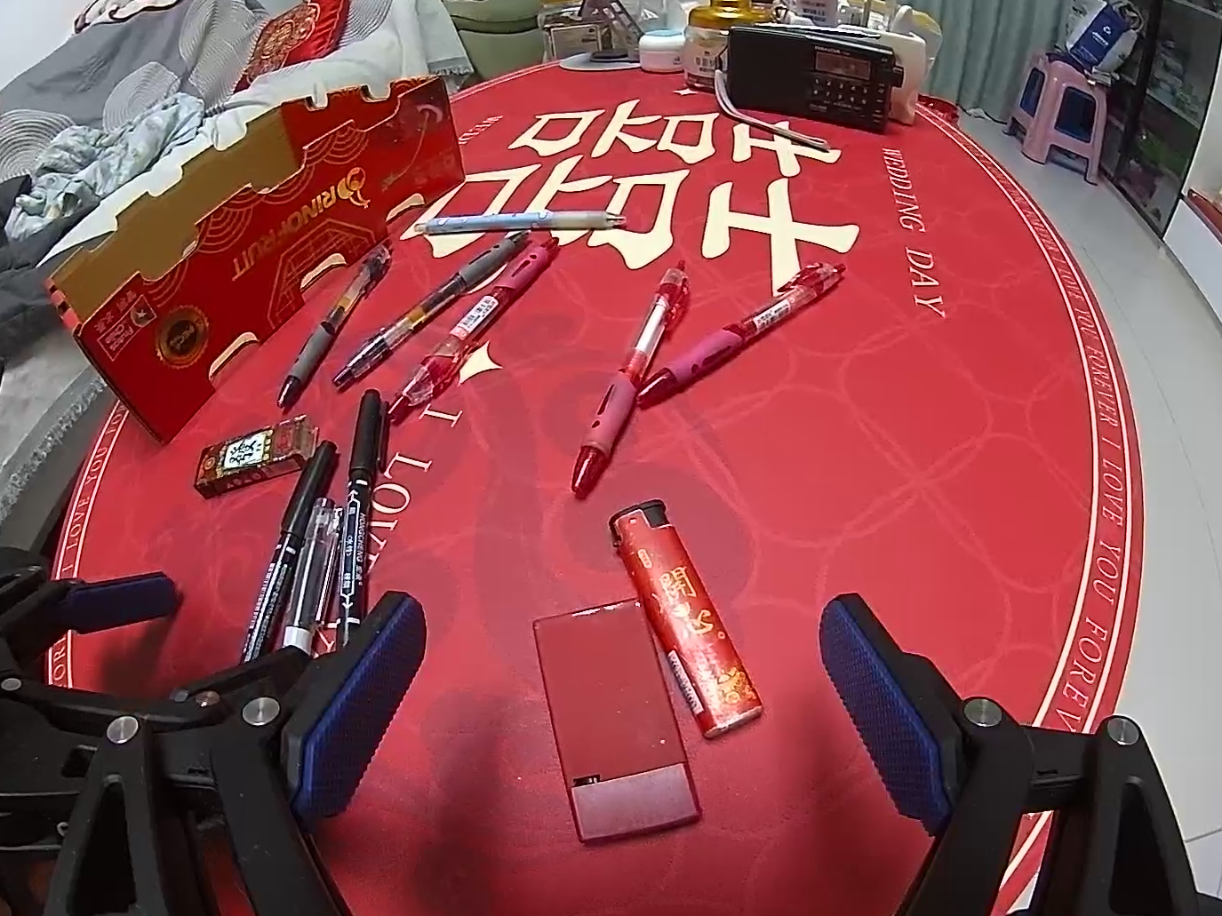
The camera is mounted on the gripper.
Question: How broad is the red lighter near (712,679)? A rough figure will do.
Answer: 0.02 m

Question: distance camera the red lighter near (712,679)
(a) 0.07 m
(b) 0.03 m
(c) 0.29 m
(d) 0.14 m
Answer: (d)

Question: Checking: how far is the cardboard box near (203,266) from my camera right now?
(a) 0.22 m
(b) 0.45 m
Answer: (a)

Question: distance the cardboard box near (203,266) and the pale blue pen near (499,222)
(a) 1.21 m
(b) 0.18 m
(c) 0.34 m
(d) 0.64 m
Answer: (b)

